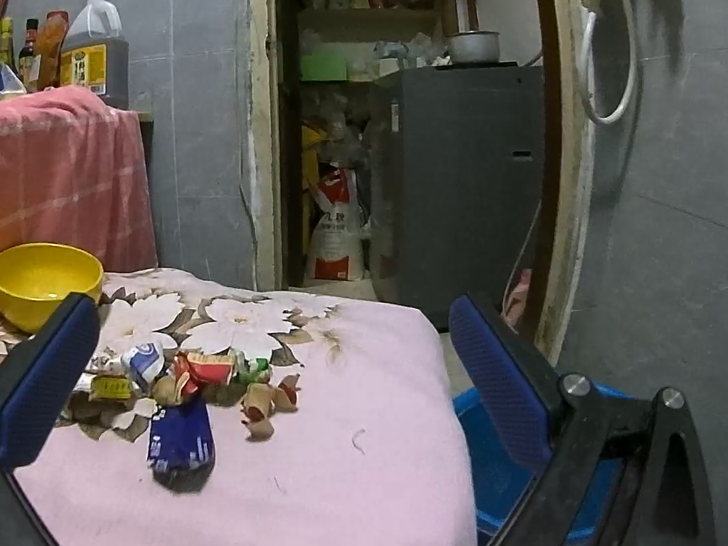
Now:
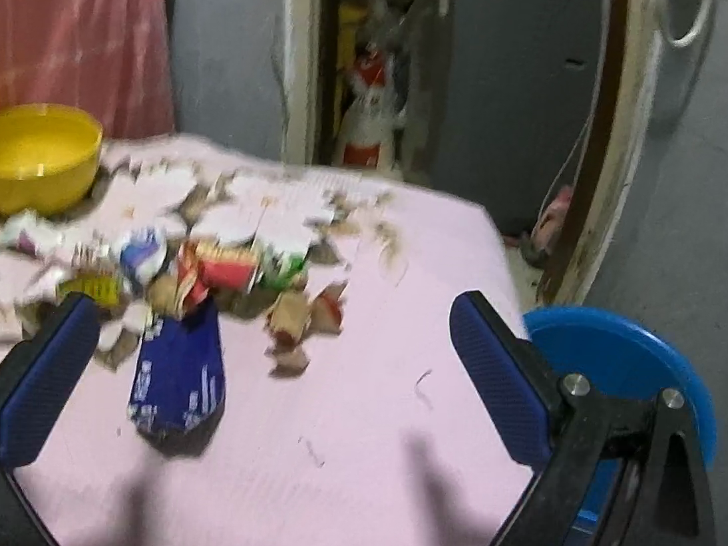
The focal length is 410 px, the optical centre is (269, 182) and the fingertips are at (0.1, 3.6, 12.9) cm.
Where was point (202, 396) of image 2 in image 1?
[198, 454]
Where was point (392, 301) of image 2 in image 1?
[336, 386]
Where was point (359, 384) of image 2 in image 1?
[312, 441]
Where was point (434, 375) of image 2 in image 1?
[367, 434]
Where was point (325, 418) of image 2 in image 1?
[288, 464]
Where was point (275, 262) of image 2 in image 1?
[246, 363]
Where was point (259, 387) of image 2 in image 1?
[238, 447]
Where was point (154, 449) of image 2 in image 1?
[167, 489]
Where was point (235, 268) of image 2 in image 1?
[216, 367]
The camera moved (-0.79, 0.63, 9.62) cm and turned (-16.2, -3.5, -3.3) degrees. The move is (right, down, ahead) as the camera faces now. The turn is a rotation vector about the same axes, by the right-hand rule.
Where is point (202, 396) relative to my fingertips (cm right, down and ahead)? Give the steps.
Match in image 1: (198, 454)
Lens distortion: too large to triangulate
Depth by eye ≈ 16.9 cm
Right of the camera ≈ -3.1 cm
Down from the camera ≈ 9.9 cm
From the fingertips = (right, down, depth) - fingertips = (-3.1, 9.9, 16.9) - (0.1, 3.6, 12.9) = (-3.2, 6.3, 4.0) cm
Between the fingers? no
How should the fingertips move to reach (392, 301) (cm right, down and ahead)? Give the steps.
Match in image 1: (336, 386)
Lens distortion: noticeable, but triangulation still works here
With the camera's turn undone = (336, 386) rotated by (16.2, 3.5, 3.3) degrees = (347, 261)
Parallax in x = 347 - 392 = -45 px
Pixels from centre = 347 - 269 = 78 px
Depth = (focal length * move right - pixels from centre * move ahead) / parallax = (410 * (-0.79) - 78 * 9.62) / (-45) = (-323.9 - 750.36) / (-45) = -1074.26 / (-45) = 23.9 cm
Right of the camera ≈ 7.6 cm
Down from the camera ≈ 7.4 cm
From the fingertips = (right, down, depth) - fingertips = (7.6, 7.4, 23.9) - (0.1, 3.6, 12.9) = (7.5, 3.8, 11.0) cm
Between the fingers? no
